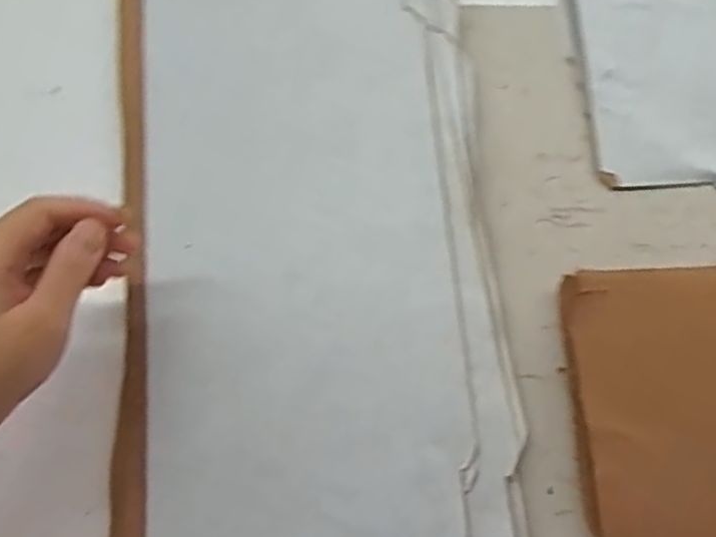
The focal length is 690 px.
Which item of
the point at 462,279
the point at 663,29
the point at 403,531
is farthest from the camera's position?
the point at 663,29

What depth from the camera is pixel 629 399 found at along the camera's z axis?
0.35 meters

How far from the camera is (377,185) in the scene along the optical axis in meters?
0.42

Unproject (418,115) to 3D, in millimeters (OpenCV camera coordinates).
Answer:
(39, -91, 432)

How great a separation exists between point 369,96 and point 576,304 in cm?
18.0

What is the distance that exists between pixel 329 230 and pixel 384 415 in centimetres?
11.5

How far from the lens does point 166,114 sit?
1.472 ft

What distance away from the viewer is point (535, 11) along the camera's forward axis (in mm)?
473

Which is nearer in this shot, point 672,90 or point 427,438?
point 427,438

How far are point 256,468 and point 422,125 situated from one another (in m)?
0.22

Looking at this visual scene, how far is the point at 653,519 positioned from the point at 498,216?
0.19 meters

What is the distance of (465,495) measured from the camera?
34.7cm

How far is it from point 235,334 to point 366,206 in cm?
10.5

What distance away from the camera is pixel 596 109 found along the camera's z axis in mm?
431

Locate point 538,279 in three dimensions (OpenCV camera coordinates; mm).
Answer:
(107, 7, 400)

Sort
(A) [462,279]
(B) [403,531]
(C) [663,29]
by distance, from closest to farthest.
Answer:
(B) [403,531]
(A) [462,279]
(C) [663,29]

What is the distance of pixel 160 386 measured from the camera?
0.39 meters

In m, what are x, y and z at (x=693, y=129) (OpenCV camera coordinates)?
(0.210, -0.086, 0.420)

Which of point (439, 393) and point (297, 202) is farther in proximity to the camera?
point (297, 202)

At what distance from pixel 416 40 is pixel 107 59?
19.9cm

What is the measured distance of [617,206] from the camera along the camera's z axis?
412 mm

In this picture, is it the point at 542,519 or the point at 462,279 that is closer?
the point at 542,519

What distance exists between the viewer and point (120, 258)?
1.361 feet
